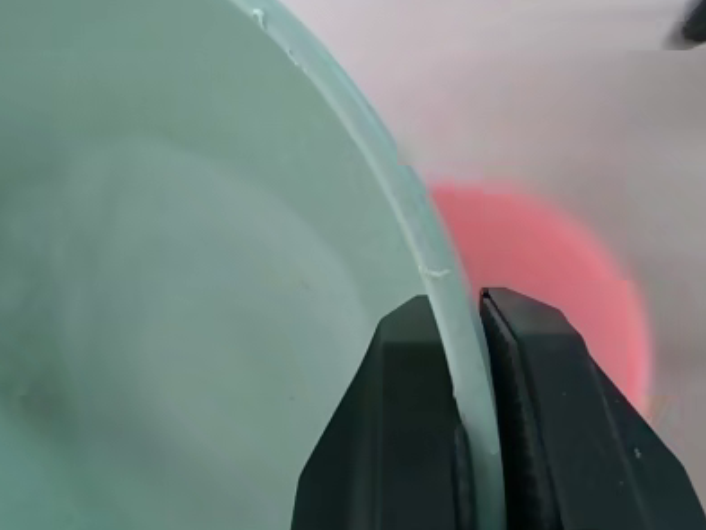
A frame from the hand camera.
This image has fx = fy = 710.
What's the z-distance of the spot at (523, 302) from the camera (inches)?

3.1

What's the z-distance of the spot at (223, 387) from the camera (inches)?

5.0

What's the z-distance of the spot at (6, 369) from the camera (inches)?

5.7

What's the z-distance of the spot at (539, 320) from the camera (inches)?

2.9

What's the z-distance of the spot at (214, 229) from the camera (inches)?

4.7

